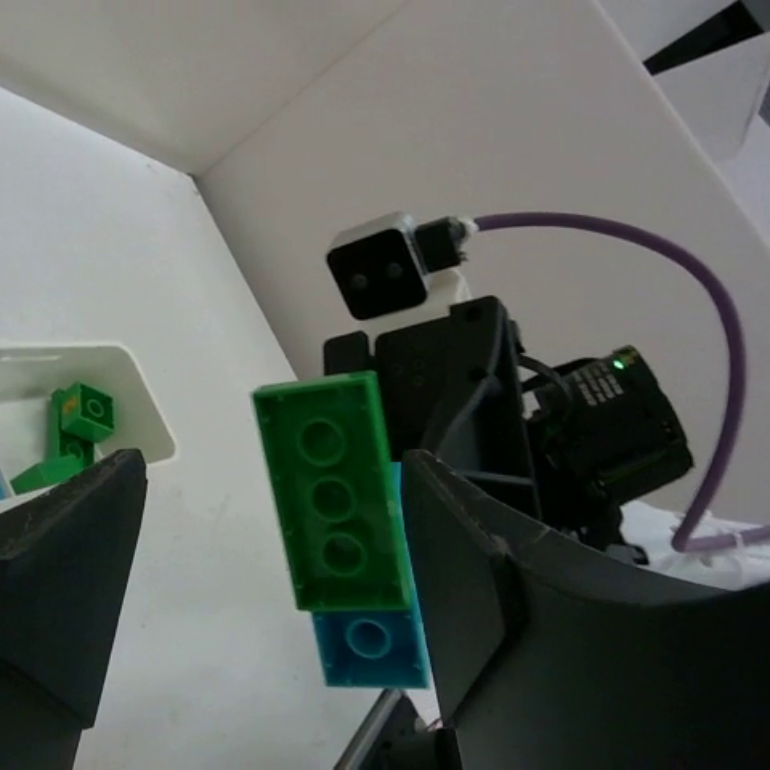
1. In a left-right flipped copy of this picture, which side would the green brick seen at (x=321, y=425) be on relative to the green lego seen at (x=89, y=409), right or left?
left
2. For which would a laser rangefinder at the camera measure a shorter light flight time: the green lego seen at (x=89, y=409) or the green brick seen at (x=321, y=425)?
the green brick
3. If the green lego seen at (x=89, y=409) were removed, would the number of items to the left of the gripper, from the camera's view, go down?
yes
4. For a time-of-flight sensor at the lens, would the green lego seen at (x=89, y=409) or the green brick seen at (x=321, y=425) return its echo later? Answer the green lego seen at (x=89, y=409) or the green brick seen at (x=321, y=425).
the green lego
